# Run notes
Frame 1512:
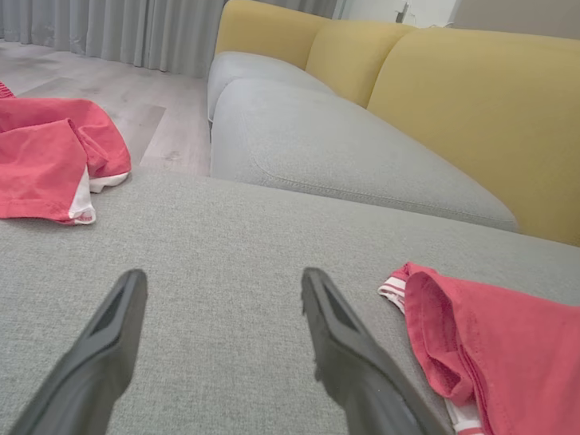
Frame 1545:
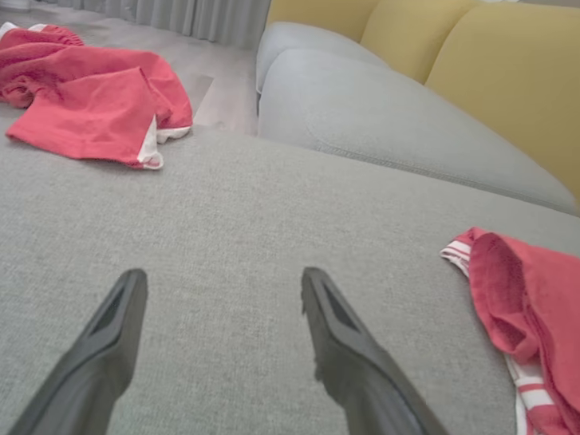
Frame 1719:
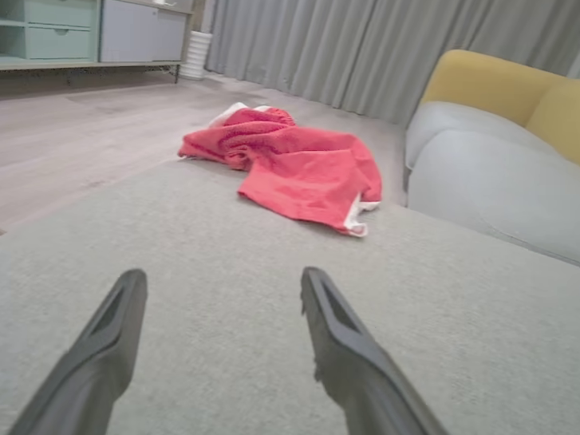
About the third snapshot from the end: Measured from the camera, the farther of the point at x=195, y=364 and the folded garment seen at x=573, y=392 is the folded garment seen at x=573, y=392.
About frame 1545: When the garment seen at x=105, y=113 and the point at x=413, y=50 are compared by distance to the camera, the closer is the garment seen at x=105, y=113.
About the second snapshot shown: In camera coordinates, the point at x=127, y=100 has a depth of 0.33m.
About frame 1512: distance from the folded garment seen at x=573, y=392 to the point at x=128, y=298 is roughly 0.27m
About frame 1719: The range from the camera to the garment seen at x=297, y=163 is 0.47m.
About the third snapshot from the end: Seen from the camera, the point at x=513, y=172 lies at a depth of 0.93m.
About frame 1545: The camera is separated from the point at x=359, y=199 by 0.38m.
